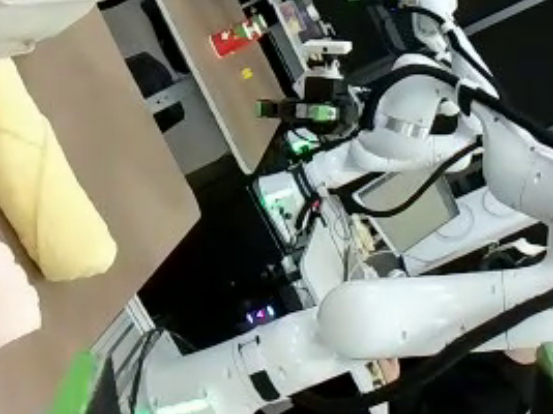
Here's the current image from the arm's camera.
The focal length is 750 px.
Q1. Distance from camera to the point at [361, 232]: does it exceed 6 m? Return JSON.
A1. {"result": false}

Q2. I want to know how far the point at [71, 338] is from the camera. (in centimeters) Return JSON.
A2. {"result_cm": 69.8}

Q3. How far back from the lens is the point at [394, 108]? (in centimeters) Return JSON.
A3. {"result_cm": 118.9}

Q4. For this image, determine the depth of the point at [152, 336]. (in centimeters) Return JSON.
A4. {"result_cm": 114.6}

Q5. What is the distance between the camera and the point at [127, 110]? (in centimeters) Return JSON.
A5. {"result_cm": 108.8}

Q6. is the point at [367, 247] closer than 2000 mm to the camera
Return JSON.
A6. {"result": false}

